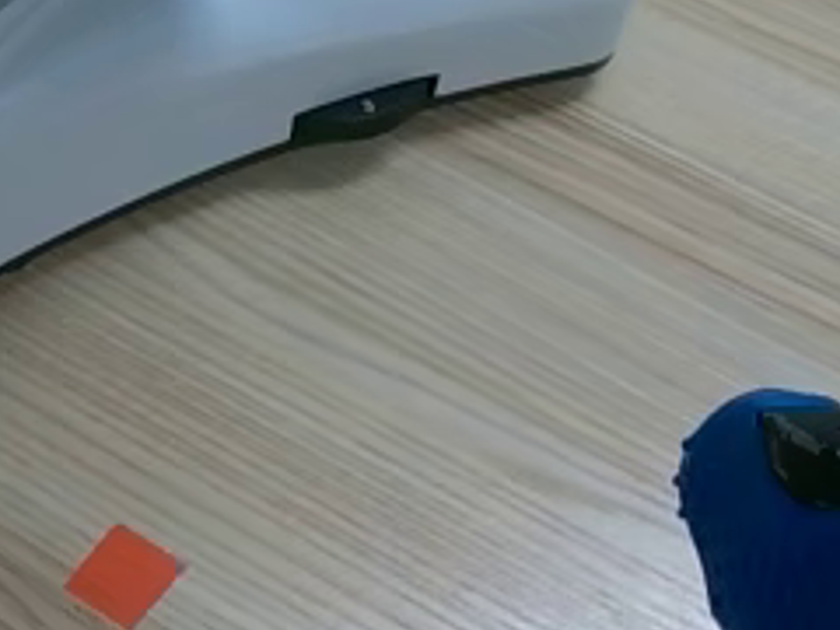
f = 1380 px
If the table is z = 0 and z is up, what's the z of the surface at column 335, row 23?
It's 45mm up.
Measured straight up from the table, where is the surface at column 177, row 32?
It's 56mm up.
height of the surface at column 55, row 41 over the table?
Its height is 65mm.
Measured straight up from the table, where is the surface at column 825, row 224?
Its height is 0mm.
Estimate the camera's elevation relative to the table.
The camera is at 284mm.
